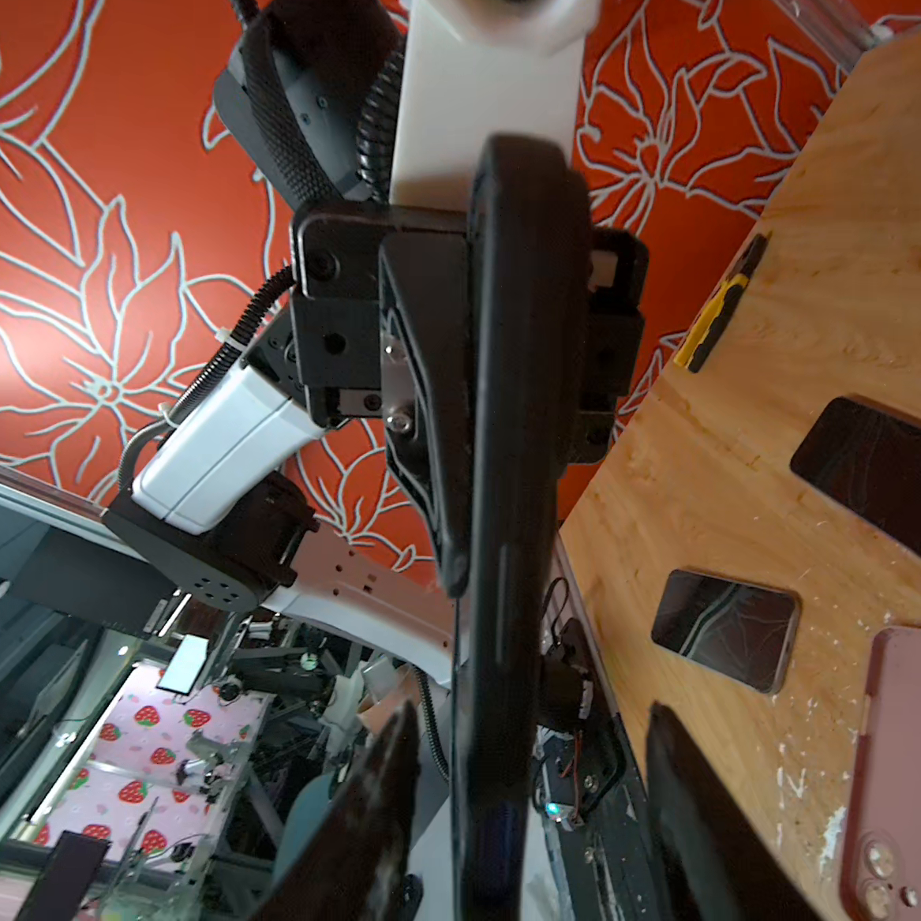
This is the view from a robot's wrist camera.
Input: Suppose a fan blew on the phone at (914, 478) from the side that faces the centre of the picture. Which way would it get pushed, right or left?
Output: right
Input: Which image direction, right or left, takes a centred tool toward the phone?
Output: right
